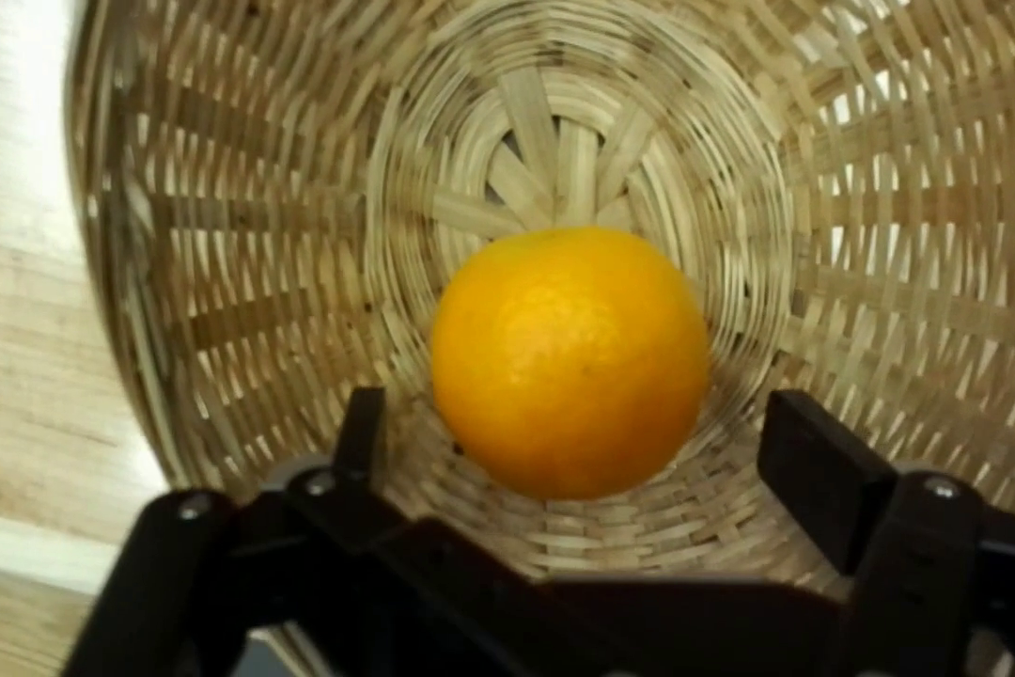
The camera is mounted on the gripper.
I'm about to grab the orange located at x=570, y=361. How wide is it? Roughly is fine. 5cm
